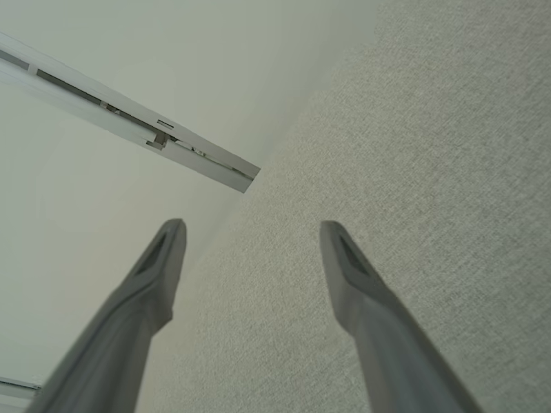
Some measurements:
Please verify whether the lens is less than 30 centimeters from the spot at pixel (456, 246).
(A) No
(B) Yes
(B)
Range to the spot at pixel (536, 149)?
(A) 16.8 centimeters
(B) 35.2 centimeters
(A)
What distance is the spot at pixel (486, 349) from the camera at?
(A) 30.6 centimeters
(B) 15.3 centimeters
(B)
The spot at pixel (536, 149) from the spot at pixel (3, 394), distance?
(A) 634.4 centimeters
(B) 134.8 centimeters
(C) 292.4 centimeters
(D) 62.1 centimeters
(B)
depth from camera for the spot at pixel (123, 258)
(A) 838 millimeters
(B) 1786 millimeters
(A)
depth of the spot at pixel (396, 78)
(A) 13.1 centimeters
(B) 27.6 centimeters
(B)
